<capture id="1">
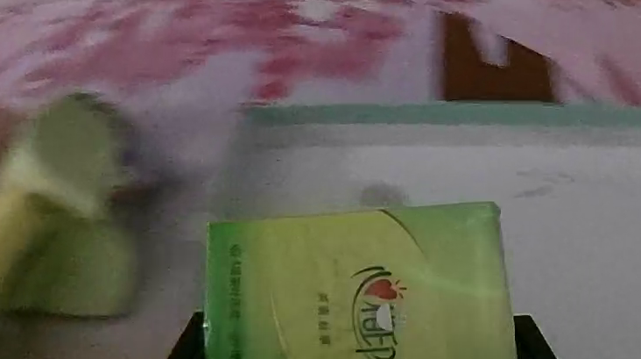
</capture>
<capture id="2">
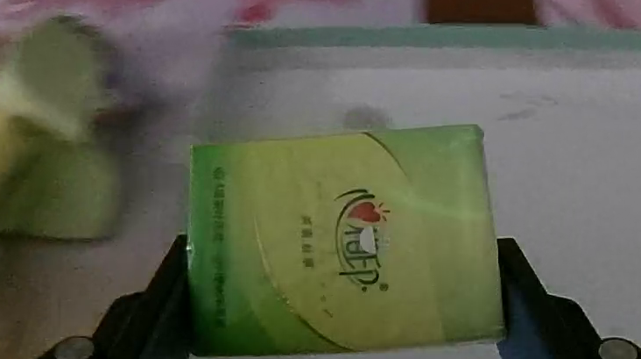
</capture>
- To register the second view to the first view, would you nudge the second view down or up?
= down
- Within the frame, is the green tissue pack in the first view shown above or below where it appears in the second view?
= below
